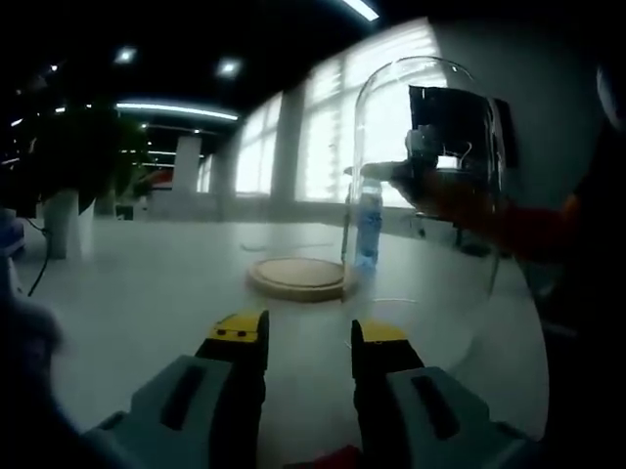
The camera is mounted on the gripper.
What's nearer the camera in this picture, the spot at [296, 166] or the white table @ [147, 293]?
The white table @ [147, 293].
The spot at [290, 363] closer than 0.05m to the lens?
No
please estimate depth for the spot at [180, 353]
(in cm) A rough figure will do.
It's 12cm away.
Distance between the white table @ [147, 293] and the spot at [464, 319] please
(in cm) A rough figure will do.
They're about 41cm apart.
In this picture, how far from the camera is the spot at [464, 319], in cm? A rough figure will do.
The camera is 19cm from the spot at [464, 319].
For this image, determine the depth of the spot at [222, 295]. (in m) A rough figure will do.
Roughly 0.24m.
